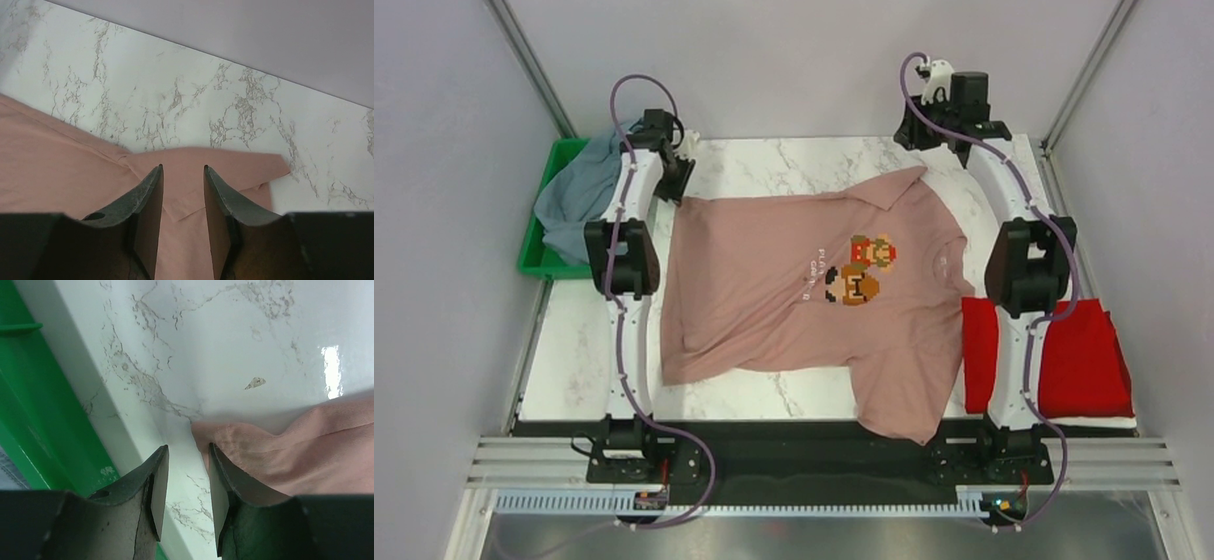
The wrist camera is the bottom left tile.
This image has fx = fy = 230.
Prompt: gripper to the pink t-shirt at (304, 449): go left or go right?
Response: Looks like right.

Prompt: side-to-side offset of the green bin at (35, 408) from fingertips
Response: Something like 7.8 centimeters left.

